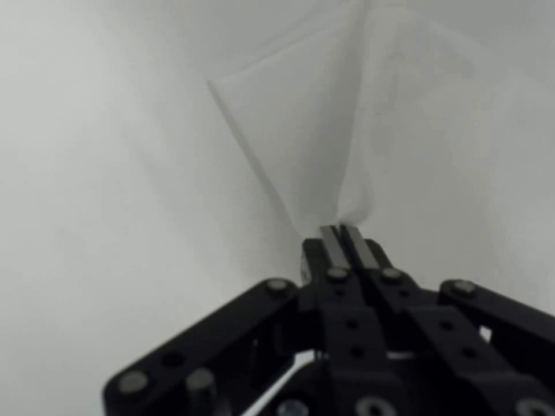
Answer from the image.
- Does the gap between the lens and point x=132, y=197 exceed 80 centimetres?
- no
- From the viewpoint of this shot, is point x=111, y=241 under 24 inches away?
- yes
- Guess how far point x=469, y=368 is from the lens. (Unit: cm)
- approximately 8.6 centimetres
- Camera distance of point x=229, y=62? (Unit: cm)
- approximately 27.2 centimetres
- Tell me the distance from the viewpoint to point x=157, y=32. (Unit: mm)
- approximately 273 millimetres
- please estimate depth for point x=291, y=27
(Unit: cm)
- approximately 25.6 centimetres
